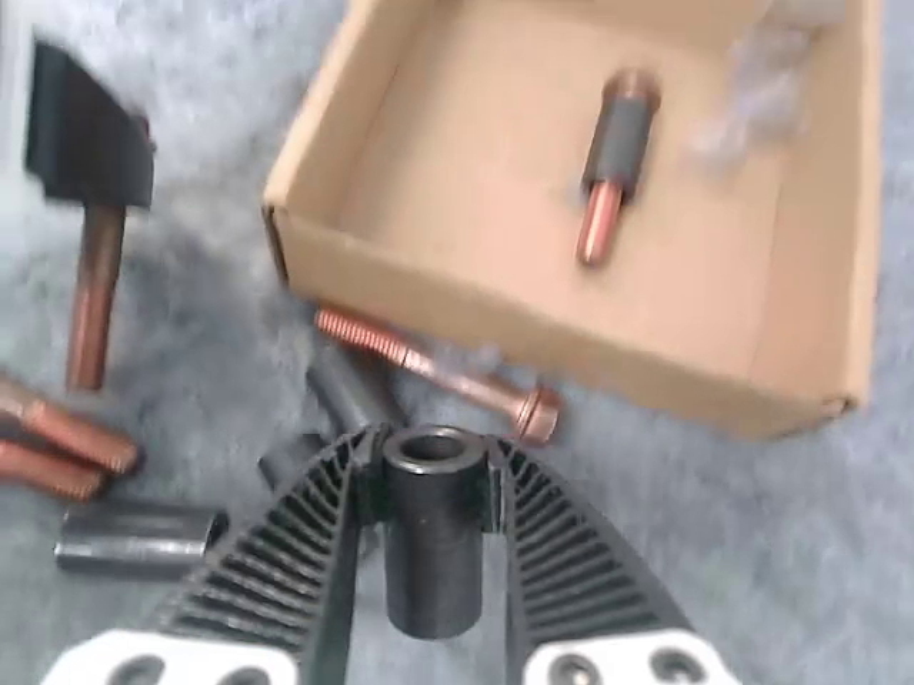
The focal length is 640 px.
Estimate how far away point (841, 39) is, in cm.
22.2
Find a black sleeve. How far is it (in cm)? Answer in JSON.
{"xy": [429, 550], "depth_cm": 11.6}
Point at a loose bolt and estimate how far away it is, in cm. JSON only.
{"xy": [436, 374], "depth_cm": 18.1}
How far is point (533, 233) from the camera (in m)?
0.217
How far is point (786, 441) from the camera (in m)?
0.194
